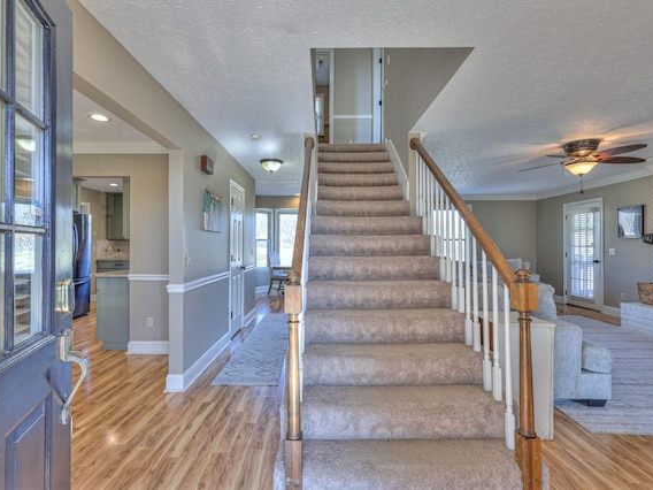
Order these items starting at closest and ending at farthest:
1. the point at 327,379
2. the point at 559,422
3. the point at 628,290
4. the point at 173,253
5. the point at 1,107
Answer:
the point at 1,107, the point at 327,379, the point at 559,422, the point at 173,253, the point at 628,290

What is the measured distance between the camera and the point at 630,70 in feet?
7.70

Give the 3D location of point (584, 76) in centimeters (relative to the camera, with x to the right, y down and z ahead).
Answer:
(175, -114, 242)

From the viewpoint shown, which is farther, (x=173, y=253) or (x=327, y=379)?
(x=173, y=253)

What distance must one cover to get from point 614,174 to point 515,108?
14.0 feet

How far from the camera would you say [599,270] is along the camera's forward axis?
6.48 m

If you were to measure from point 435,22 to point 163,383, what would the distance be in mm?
3443

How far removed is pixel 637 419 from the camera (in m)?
2.57

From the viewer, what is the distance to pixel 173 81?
7.97 ft

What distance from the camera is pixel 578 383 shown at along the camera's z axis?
2.67 metres

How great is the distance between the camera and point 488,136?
149 inches

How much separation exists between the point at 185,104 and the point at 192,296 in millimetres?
1714

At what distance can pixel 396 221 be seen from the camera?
343 centimetres

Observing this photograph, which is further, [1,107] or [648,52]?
[648,52]

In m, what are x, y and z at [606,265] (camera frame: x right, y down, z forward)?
(4.95, 0.36, 6.34)

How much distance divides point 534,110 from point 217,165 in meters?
3.20

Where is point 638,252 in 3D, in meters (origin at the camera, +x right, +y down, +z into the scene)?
(4.93, 0.12, 5.67)

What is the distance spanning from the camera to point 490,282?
390 cm

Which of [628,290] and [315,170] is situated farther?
[628,290]

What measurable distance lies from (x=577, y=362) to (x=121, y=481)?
3081 millimetres

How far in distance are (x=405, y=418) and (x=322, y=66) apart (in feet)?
22.1

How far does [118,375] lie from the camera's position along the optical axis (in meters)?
3.36

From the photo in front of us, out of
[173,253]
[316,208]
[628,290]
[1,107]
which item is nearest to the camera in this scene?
[1,107]
